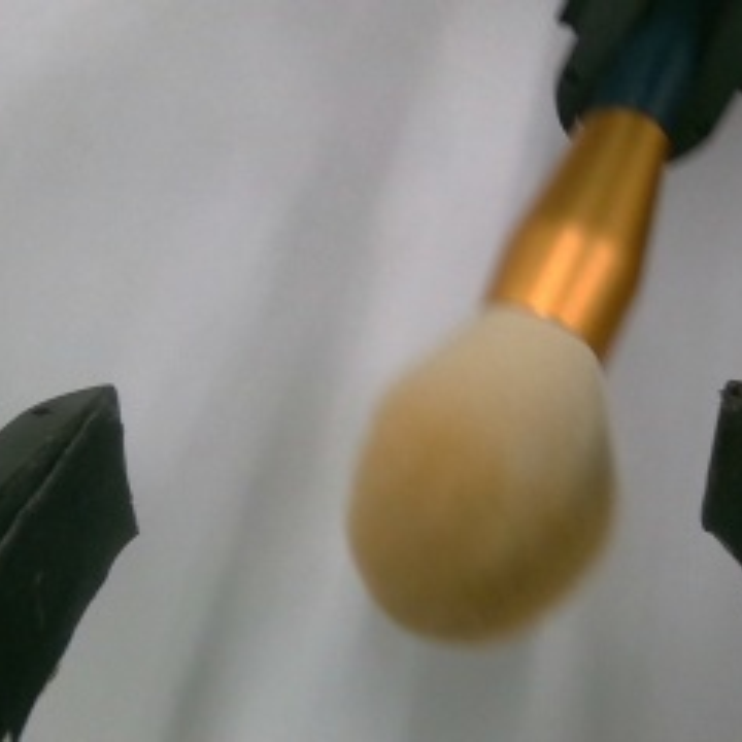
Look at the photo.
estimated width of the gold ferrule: 0.8 in
